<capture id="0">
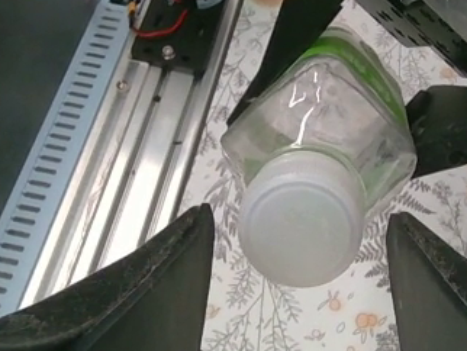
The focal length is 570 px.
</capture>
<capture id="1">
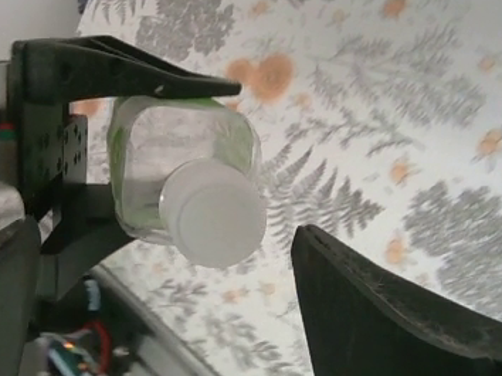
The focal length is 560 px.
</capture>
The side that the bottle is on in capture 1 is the left.
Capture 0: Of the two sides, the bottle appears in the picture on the right.
